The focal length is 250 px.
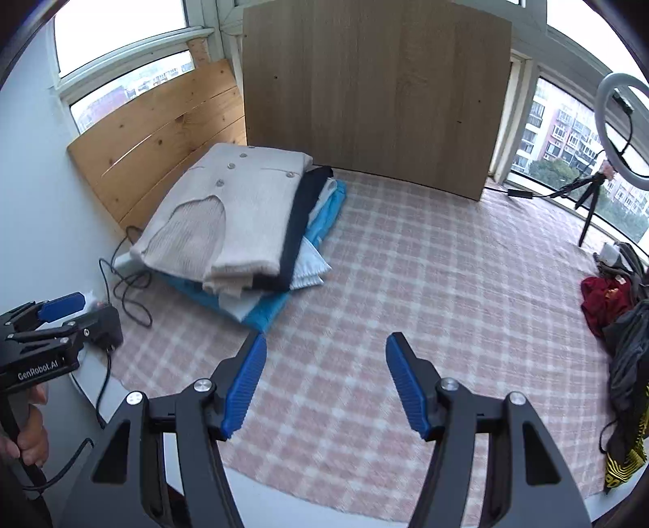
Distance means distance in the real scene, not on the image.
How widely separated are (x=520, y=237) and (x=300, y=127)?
489 millimetres

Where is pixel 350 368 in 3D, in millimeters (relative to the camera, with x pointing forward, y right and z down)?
(261, 31, 108)

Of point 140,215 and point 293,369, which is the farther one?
point 140,215

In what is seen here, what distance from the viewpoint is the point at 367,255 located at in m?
0.352

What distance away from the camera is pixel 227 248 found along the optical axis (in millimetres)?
254

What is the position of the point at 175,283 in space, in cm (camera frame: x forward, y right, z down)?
(32.1, -21.5, 1.9)

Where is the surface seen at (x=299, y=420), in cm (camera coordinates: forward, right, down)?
(22.9, -2.5, 15.8)

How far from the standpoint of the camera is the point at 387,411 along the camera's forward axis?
0.751 ft

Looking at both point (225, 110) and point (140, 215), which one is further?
point (225, 110)

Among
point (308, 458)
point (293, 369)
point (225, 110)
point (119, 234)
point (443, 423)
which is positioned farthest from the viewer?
point (225, 110)

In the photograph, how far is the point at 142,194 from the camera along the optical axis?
13.91 inches

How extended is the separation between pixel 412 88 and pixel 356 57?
117 mm

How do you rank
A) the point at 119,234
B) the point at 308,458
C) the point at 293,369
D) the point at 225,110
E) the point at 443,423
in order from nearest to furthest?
the point at 443,423, the point at 308,458, the point at 293,369, the point at 119,234, the point at 225,110

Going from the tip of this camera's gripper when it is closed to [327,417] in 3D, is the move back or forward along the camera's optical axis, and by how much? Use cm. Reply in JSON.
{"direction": "forward", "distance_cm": 10.1}

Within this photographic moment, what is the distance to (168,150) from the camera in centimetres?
38.0

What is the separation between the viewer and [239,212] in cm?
28.4

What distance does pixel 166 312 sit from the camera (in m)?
0.313

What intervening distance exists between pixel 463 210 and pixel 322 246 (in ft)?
0.903

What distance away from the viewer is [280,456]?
0.672ft

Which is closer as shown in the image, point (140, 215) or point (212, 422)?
point (212, 422)

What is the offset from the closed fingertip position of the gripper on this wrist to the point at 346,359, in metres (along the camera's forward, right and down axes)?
(0.138, 0.025, 0.063)

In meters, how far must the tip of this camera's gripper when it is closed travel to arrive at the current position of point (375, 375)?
0.158

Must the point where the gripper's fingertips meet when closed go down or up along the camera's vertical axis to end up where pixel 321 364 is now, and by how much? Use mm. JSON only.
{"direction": "down", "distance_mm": 68}

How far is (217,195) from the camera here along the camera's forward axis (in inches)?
12.36

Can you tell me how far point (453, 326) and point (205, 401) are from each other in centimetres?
29.4

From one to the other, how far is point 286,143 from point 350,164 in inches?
5.85

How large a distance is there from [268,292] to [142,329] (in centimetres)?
21.3
